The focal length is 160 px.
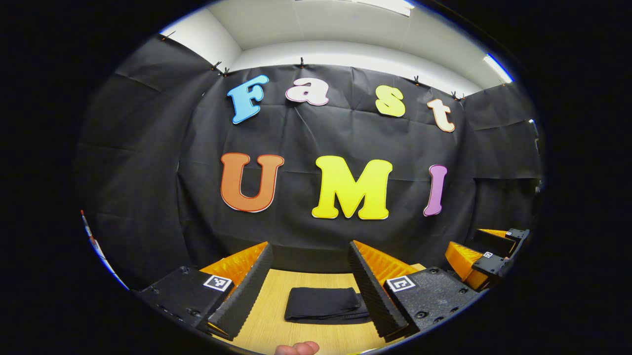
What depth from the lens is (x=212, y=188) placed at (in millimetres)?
647

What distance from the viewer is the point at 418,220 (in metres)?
0.65

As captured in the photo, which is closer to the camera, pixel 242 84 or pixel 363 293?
pixel 363 293

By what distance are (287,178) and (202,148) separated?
0.49m

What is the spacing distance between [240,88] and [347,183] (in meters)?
0.85

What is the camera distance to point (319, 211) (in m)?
0.64

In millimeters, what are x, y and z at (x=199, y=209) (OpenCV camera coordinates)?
(-572, 163, 617)

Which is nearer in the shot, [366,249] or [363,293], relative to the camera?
[363,293]

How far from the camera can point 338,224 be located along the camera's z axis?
0.64 m

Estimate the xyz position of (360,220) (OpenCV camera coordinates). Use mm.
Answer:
(196, 194, 645)

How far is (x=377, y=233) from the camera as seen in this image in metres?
0.64

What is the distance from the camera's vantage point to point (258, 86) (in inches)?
27.68

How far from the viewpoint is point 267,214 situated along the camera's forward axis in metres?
0.64

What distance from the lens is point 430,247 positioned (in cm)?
64.1

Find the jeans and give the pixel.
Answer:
(323, 304)

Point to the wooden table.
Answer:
[268,316]

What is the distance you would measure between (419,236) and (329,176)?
0.60 metres

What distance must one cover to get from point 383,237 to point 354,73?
993 mm

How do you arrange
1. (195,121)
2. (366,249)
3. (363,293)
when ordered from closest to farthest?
(363,293) → (366,249) → (195,121)
